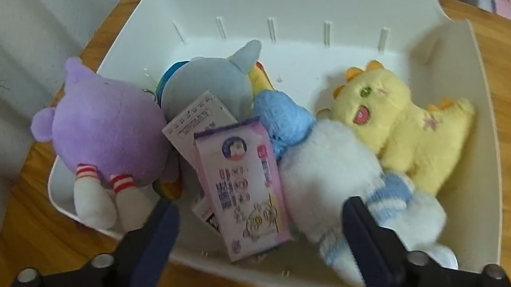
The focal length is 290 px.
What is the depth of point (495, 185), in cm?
12.1
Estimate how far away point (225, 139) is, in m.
0.149
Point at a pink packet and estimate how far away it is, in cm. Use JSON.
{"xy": [237, 168], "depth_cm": 15.1}
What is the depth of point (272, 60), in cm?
28.7
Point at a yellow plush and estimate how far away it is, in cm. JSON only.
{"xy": [418, 141], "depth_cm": 16.8}
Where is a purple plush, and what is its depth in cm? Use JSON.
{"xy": [106, 124], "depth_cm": 15.3}
